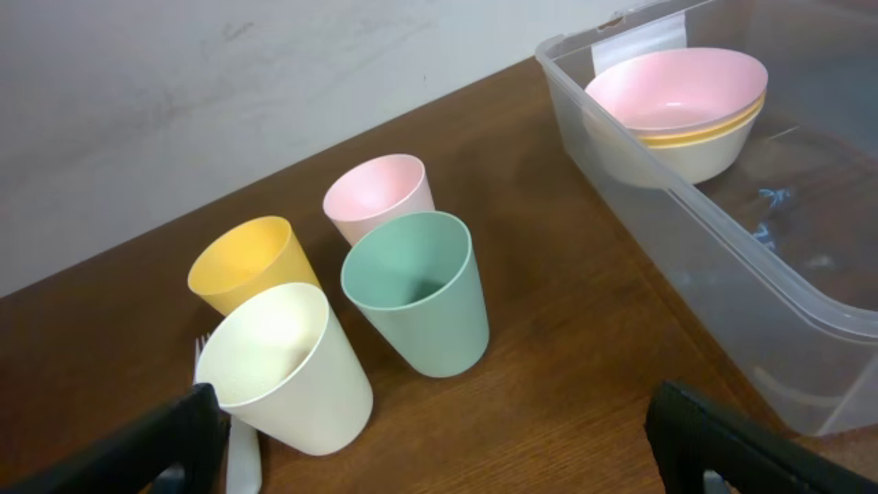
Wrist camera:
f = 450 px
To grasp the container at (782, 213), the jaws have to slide right.
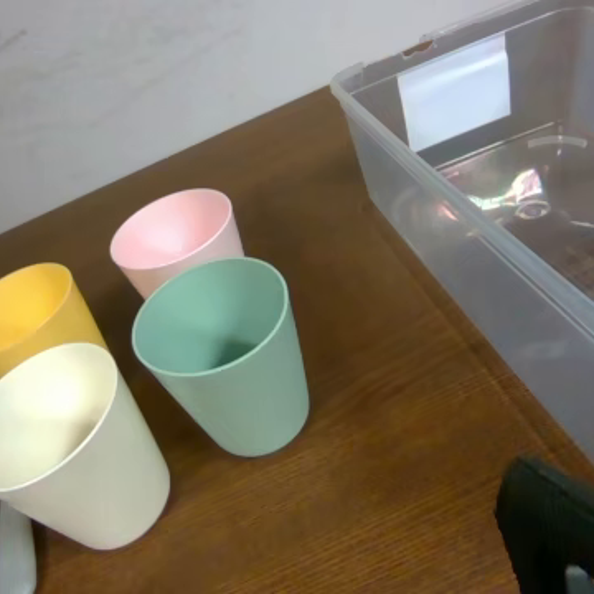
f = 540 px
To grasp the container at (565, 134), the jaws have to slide right.
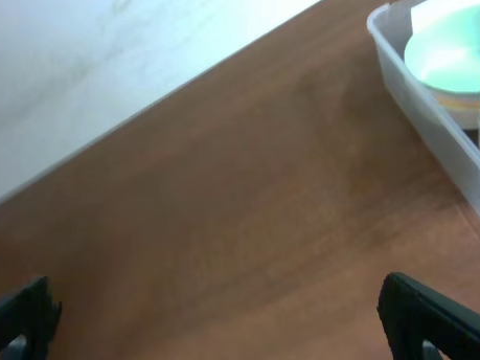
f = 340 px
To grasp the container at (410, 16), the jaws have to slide right.
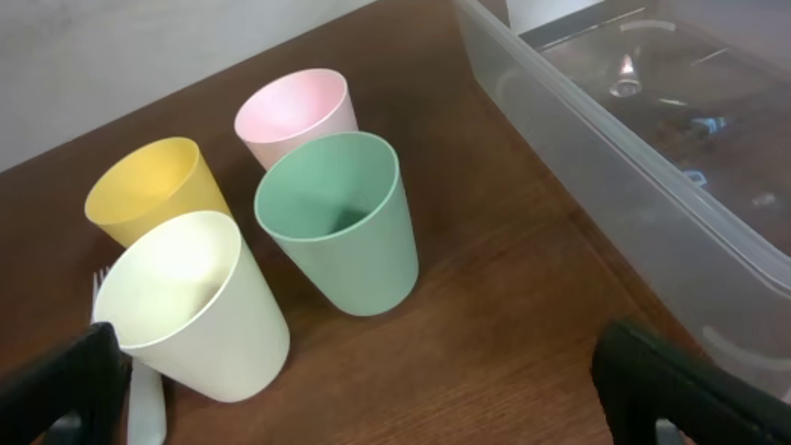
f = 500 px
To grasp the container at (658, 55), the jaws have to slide right.
